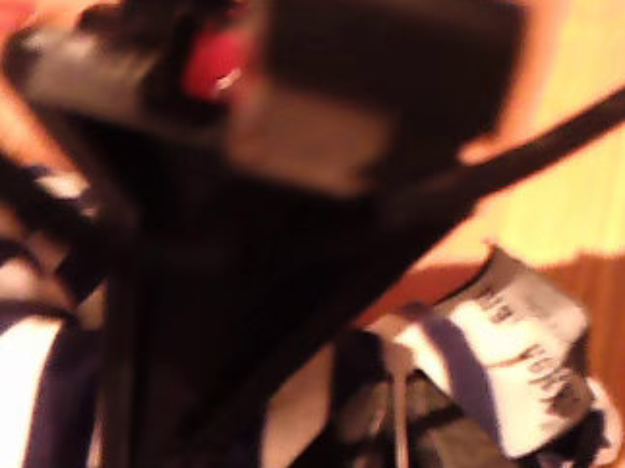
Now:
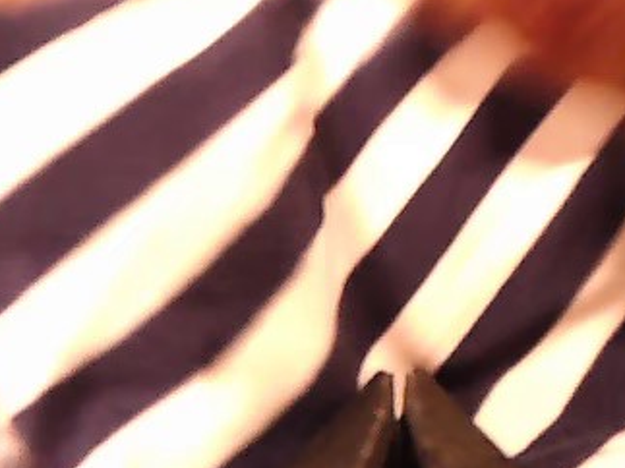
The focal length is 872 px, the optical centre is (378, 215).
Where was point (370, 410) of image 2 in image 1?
on the gripper
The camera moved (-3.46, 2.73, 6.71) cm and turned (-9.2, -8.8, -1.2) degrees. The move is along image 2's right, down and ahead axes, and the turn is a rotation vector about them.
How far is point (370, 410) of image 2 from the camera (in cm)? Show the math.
In image 1: it moves with the camera, so can't triangulate
Estimated depth ≈ 11.5 cm
